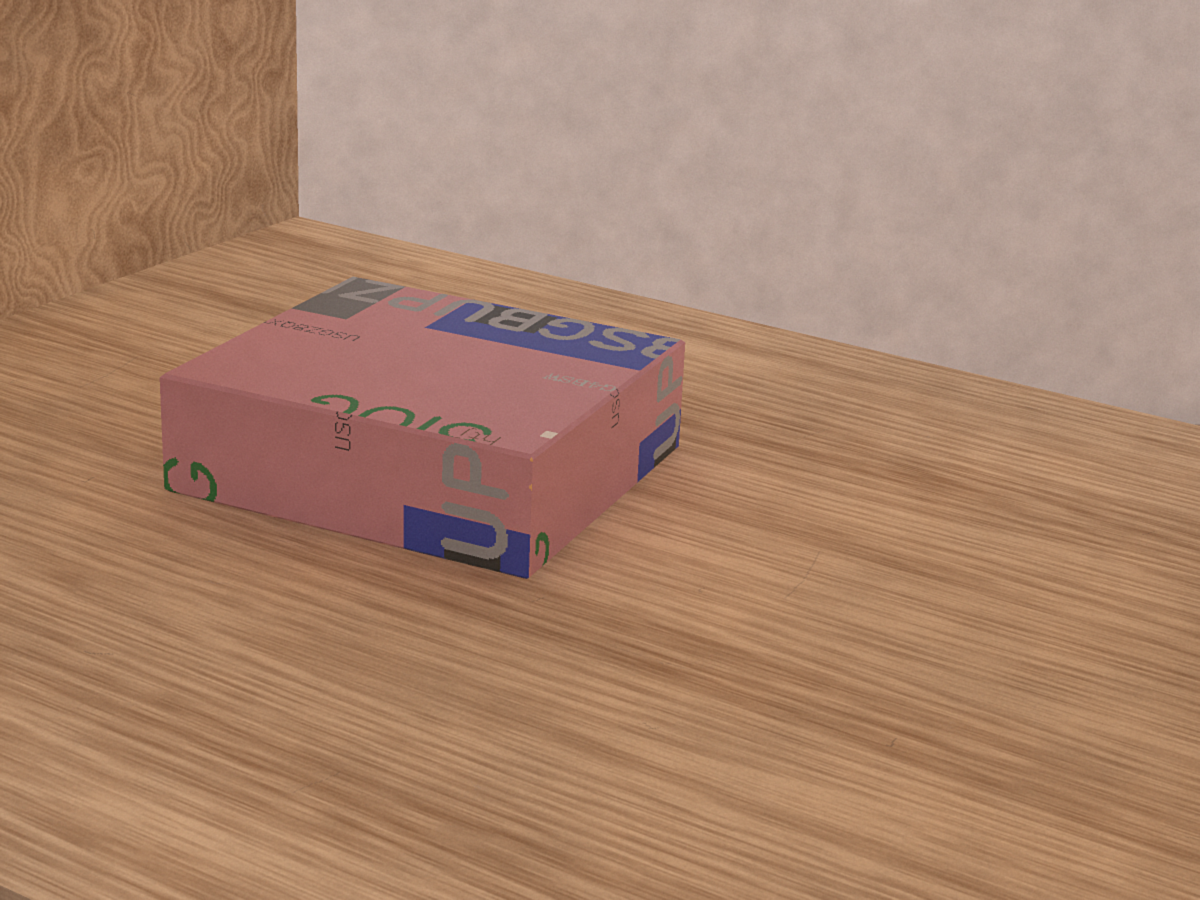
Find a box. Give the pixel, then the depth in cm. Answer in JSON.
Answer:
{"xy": [425, 422], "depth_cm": 41.4}

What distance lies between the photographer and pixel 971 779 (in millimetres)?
349

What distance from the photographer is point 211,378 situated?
43.1 cm

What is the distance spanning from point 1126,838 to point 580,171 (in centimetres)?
288.5

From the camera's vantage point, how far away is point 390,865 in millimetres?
319

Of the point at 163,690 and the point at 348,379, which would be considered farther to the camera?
the point at 348,379

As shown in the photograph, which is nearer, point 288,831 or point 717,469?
point 288,831

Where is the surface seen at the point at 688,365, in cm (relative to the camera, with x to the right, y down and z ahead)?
(2.3, -2.2, 52.9)

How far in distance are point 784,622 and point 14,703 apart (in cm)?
14.4

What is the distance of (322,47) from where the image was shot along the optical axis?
10.210 ft

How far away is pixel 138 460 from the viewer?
0.458 m

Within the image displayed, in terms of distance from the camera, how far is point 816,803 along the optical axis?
1.117 feet

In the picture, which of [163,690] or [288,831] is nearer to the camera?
[288,831]

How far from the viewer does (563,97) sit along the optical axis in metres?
3.132

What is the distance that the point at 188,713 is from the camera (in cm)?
35.8

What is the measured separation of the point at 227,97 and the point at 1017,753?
0.334 meters

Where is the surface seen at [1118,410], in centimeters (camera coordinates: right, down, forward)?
(12.8, -1.0, 51.3)

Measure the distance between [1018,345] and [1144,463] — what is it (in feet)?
9.319
